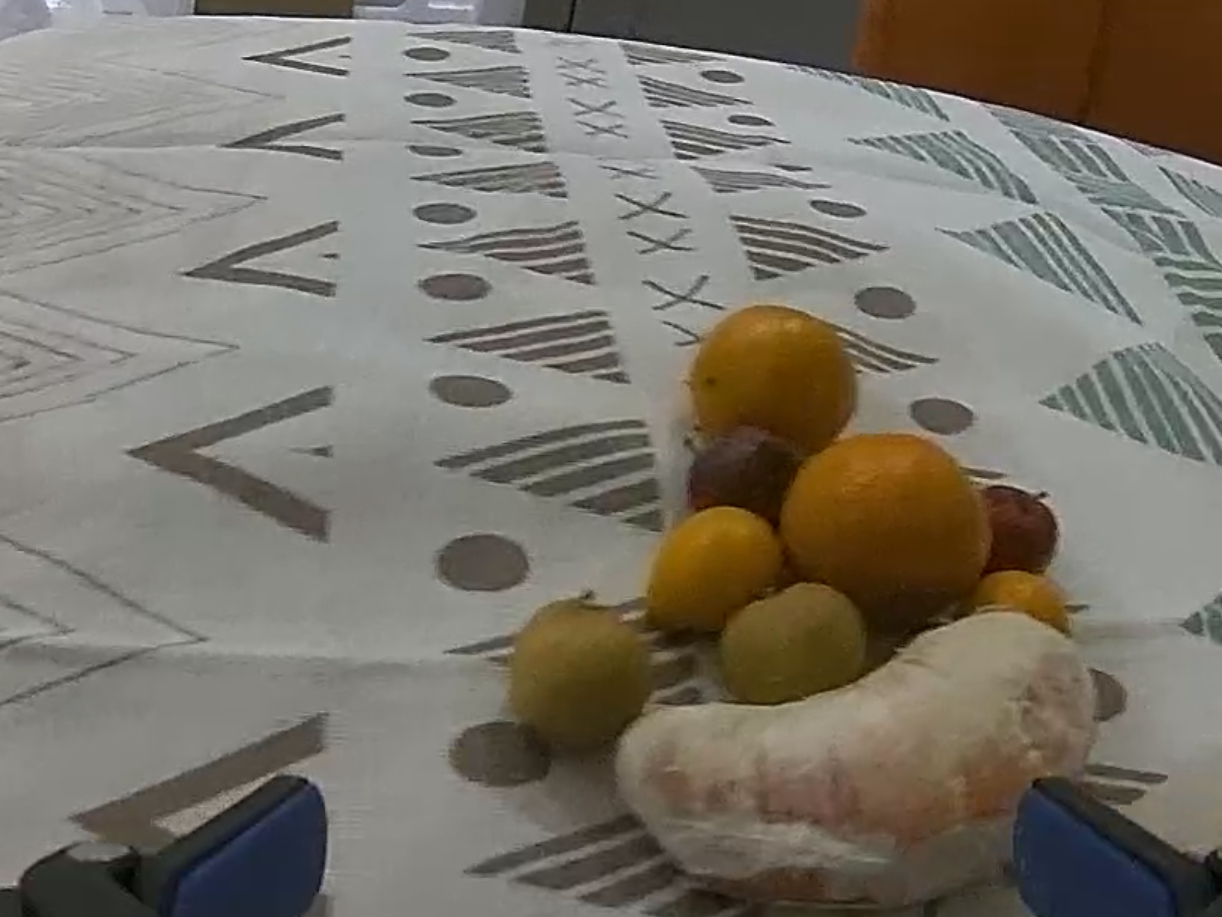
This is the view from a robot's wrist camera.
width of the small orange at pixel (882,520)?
Probably around 41 mm.

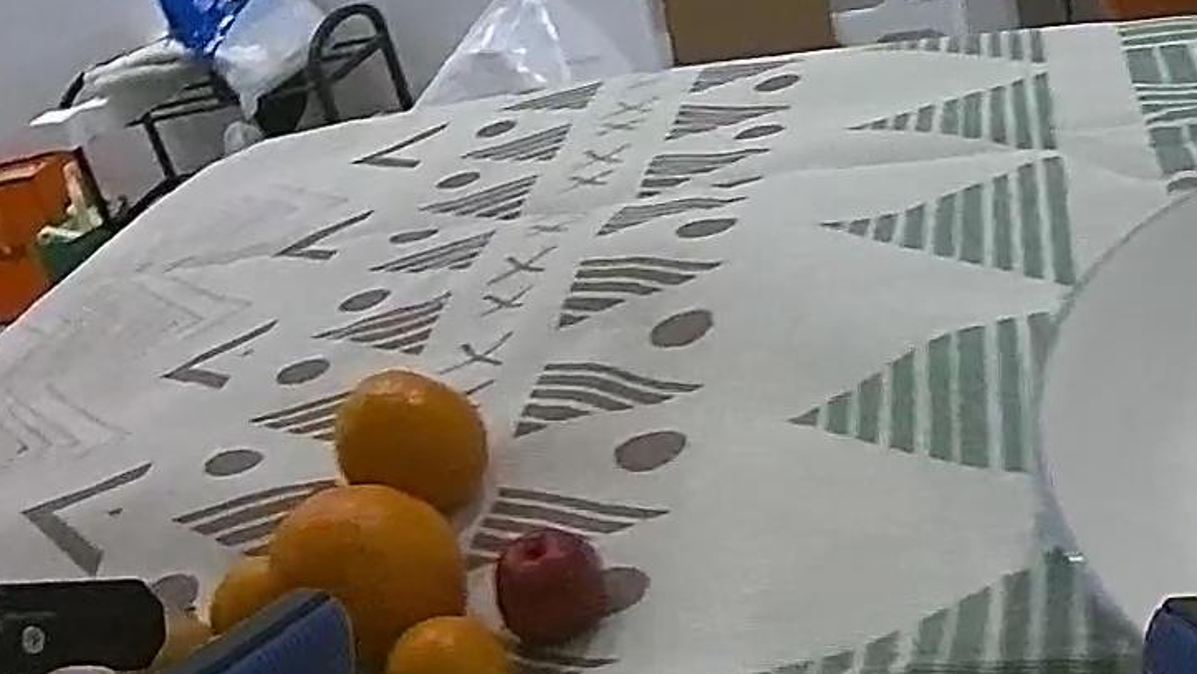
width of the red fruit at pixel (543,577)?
Probably around 24 mm.

